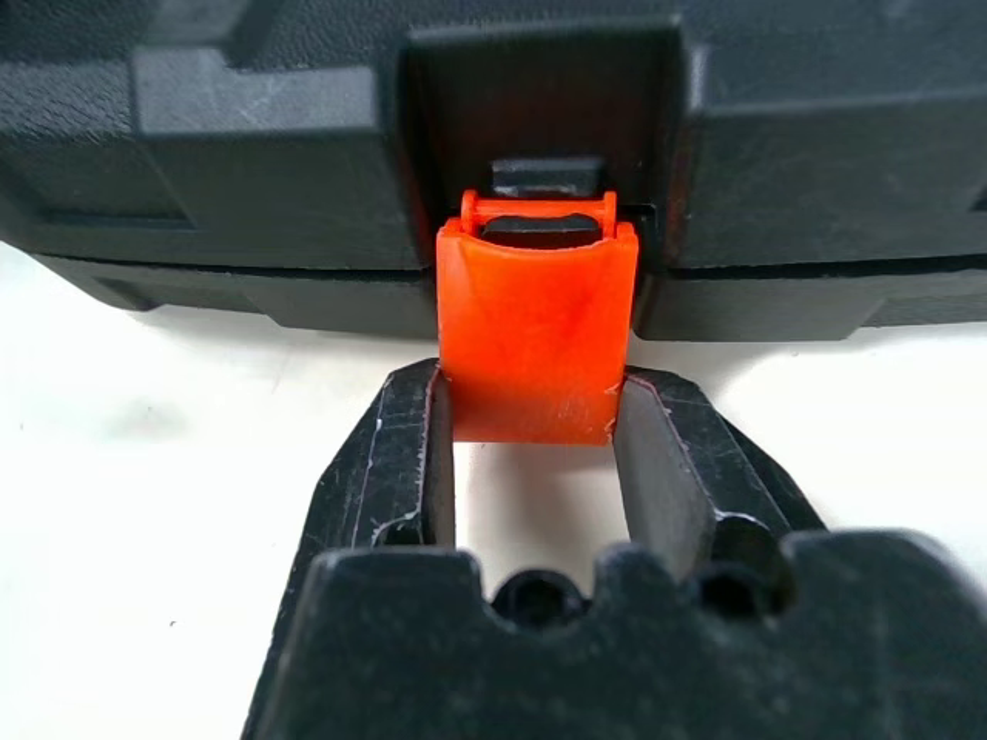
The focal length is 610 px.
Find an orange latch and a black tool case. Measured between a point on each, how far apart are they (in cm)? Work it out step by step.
Orange latch: pixel (532, 319), depth ≈ 9.0 cm
Black tool case: pixel (269, 158), depth ≈ 7.6 cm
Difference in the image plane ≈ 3.9 cm
Depth difference = 9.0 − 7.6 = 1.4 cm
Total distance = √(difference in the image plane² + depth difference²) = √(3.9² + 1.4²) = 4.1 cm
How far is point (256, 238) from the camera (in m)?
0.092
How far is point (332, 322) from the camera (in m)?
0.122
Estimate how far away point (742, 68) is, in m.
0.064
